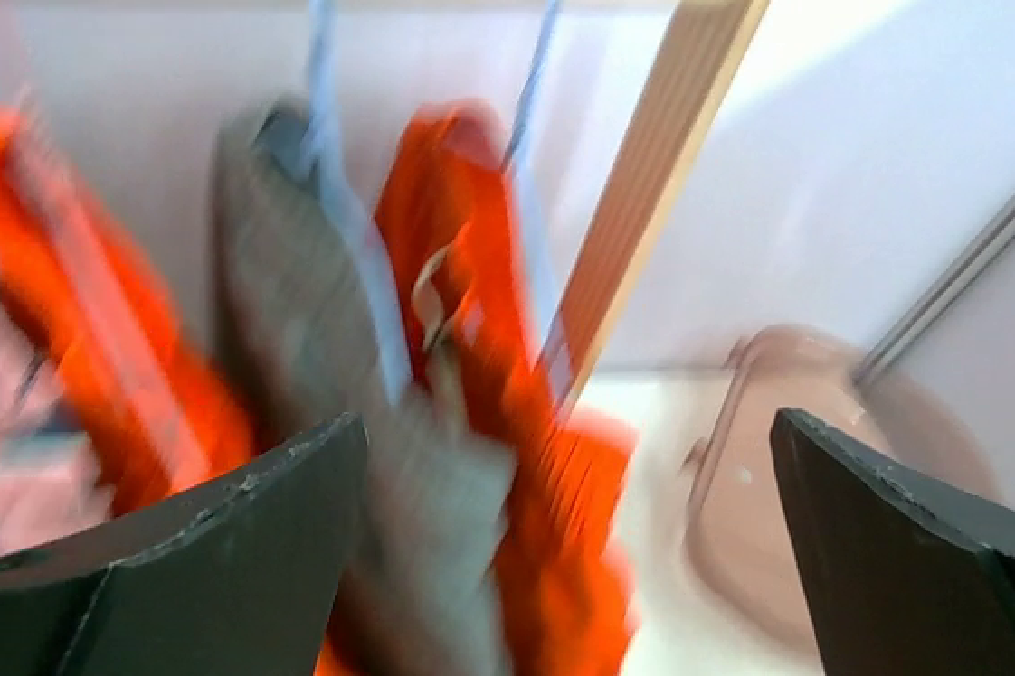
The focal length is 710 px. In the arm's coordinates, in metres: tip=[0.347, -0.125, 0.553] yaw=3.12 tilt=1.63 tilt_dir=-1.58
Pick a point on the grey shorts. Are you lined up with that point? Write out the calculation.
Grey shorts: at (299, 315)
Spot straight below the gripper: (452, 644)
Gap right in the image ~ -0.086 m
Gap up in the image ~ 0.149 m
Image right, in the arm's axes = (cos(yaw), sin(yaw)) = (cos(3.12), sin(3.12)) = (-1.000, 0.022)
Image up, in the arm's axes = (-sin(yaw), cos(yaw)) = (-0.022, -1.000)
Move = gap right * image right + gap up * image up = -0.086 * (-1.000, 0.022) + 0.149 * (-0.022, -1.000) = (0.083, -0.151) m
Target = tip + move = (0.347, -0.125) + (0.083, -0.151) = (0.430, -0.276) m
Distance to move = sqrt(0.083**2 + (-0.151)**2) = 0.172 m
Lined up (within 0.02 m)? 0.172 >= 0.02, so no
